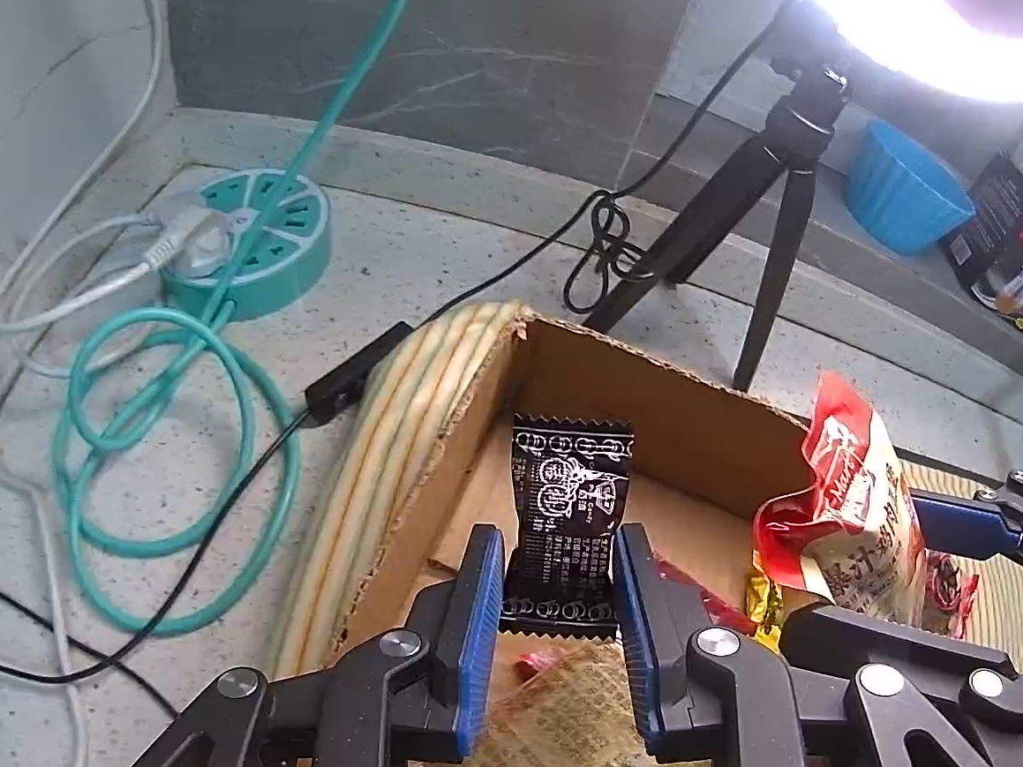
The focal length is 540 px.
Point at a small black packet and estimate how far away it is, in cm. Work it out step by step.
Position in the image: (570, 468)
Endpoints: (556, 636), (574, 420)
Apparent size = √((574 − 556)² + (636 − 420)²) = 217 px
Actual size ≈ 5.0 cm
Depth = focal length × actual size ÷ apparent size = 540 × 5.0 ÷ 217 = 12.4 cm
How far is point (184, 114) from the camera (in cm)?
30.9
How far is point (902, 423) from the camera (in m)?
0.383
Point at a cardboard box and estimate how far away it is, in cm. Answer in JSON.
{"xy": [1002, 273], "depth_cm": 34.1}
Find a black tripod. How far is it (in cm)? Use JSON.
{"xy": [796, 133], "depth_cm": 21.0}
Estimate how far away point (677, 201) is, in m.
0.350
